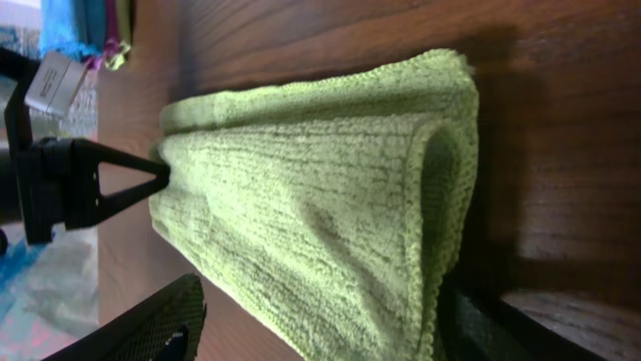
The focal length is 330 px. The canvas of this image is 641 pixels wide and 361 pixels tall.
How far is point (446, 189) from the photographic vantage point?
84mm

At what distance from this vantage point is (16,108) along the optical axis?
0.21 m

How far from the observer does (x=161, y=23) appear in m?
0.34

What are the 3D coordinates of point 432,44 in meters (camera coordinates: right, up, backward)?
(0.035, 0.041, -0.098)

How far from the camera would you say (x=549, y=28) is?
0.246 ft

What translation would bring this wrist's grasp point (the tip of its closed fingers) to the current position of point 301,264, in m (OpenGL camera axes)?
(-0.006, 0.004, -0.024)

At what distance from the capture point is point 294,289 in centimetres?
12.1

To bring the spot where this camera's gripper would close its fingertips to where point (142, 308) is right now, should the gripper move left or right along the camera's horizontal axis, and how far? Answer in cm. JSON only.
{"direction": "left", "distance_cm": 3.8}

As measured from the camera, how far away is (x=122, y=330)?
62 mm

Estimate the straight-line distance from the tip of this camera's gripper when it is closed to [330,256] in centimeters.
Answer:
1.4

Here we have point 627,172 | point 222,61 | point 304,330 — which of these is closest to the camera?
point 627,172

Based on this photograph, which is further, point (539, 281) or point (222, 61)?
point (222, 61)

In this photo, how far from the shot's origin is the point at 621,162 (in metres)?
0.07

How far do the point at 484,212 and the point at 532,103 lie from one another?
0.03m

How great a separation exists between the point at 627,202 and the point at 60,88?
0.973ft

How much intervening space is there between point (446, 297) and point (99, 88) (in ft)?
2.85

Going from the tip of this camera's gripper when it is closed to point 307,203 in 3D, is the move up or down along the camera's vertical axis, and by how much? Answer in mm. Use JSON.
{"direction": "up", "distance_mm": 27}

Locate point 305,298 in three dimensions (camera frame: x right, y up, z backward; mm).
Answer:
(-4, -42, -116)

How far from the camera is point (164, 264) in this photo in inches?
12.92

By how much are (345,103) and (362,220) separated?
1.90 inches

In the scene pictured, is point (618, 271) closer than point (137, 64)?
Yes

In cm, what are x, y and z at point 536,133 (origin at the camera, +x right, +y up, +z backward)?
(5.3, 1.1, -7.7)

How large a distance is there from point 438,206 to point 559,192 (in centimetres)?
2.7

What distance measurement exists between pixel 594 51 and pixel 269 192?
0.334 ft

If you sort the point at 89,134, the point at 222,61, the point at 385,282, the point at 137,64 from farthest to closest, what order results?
the point at 89,134, the point at 137,64, the point at 222,61, the point at 385,282

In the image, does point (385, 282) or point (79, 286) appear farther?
point (79, 286)

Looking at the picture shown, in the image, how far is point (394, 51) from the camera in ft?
0.36
